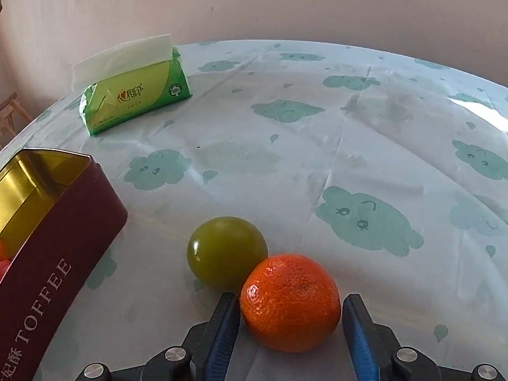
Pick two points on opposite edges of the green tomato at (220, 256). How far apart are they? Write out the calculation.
Physical span: about 3.5 cm
Edges: (201, 281), (248, 221)
Span in pixels = sqrt((248 - 201)^2 + (281 - 221)^2) = 76 px
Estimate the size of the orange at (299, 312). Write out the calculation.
Physical span: about 3.9 cm
Edges: (254, 268), (325, 338)
Span in pixels = sqrt((325 - 254)^2 + (338 - 268)^2) = 100 px
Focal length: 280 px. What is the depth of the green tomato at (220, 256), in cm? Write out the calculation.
Depth = focal length * physical span / span in pixels = 280 * 3.5 / 76 = 12.9 cm
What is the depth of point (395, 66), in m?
0.330
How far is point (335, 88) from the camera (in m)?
0.278
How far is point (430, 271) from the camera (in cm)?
13.6
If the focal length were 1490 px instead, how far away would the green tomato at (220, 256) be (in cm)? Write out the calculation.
Depth = focal length * physical span / span in pixels = 1490 * 3.5 / 76 = 68.6 cm
